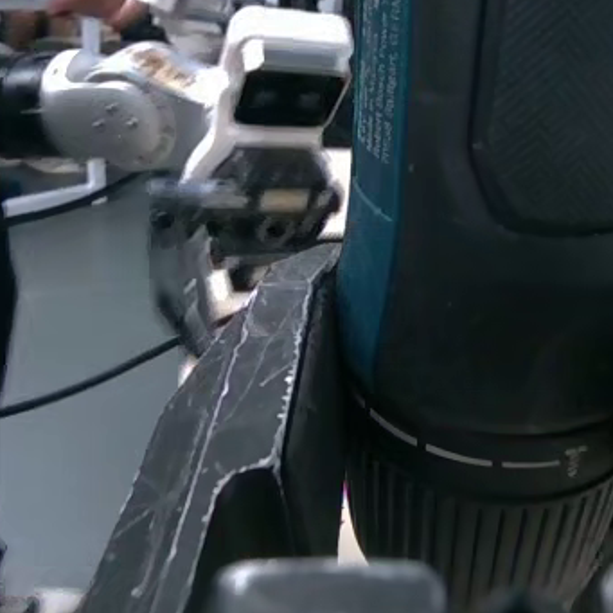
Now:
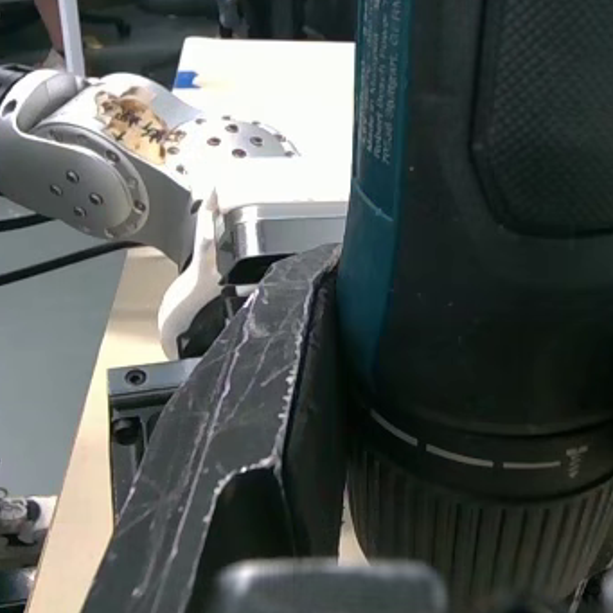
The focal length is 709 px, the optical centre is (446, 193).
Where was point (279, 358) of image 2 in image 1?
on the gripper
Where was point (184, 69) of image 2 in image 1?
hidden
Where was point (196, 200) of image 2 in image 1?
hidden
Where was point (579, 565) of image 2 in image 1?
on the gripper
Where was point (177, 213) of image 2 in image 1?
hidden
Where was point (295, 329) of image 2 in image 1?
on the gripper
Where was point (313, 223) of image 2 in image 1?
hidden
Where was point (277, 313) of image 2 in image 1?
on the gripper
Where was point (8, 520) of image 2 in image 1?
out of view
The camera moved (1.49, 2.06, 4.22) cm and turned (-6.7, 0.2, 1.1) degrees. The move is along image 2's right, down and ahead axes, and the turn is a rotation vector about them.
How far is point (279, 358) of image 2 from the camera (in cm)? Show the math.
Same point in image 1: it moves with the camera, so can't triangulate
Depth by eye ≈ 6.5 cm
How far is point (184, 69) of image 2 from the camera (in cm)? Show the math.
Same point in image 1: hidden, so can't triangulate
Depth by eye ≈ 62.6 cm
